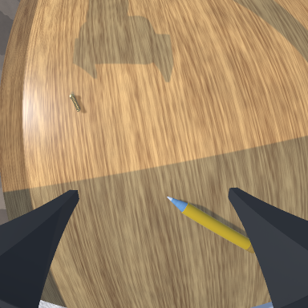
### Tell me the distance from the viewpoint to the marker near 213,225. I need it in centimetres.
20.5 centimetres.

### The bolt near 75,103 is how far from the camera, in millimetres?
256 millimetres.

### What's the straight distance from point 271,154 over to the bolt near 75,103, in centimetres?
28.3 centimetres.

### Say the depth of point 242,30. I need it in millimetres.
219 millimetres.

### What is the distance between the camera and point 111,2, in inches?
10.4 inches.

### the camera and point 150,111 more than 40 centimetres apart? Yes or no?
No.

